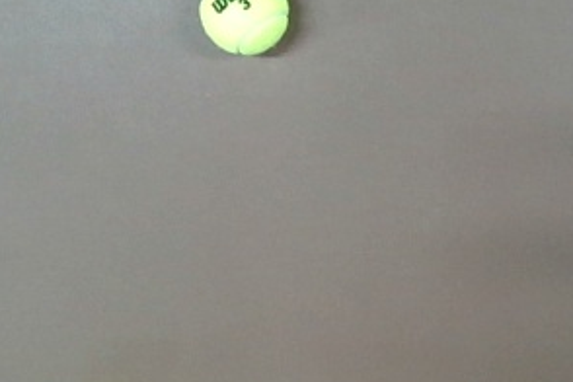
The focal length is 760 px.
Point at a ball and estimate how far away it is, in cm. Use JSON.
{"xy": [244, 8], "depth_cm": 57.0}
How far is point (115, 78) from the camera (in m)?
0.642
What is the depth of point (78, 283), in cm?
67.9
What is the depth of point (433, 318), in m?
0.675
